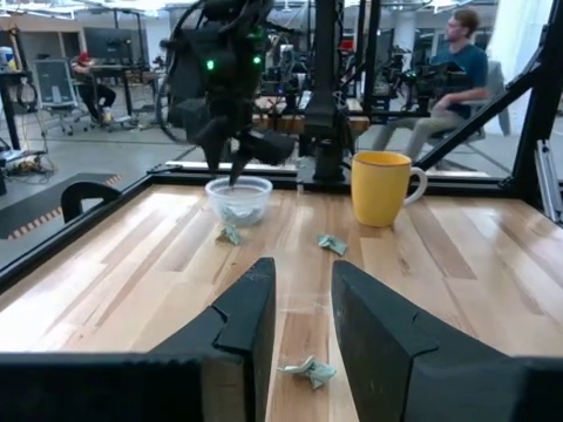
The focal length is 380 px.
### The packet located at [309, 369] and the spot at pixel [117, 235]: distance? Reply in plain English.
Somewhere around 14.7 inches.

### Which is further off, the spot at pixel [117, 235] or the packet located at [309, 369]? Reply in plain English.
The spot at pixel [117, 235] is deeper.

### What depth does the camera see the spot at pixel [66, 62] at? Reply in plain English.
That's 154.6 inches.

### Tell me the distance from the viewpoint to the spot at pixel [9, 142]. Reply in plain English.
The depth is 147.4 inches.

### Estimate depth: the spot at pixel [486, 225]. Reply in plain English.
About 23.7 inches from the camera.

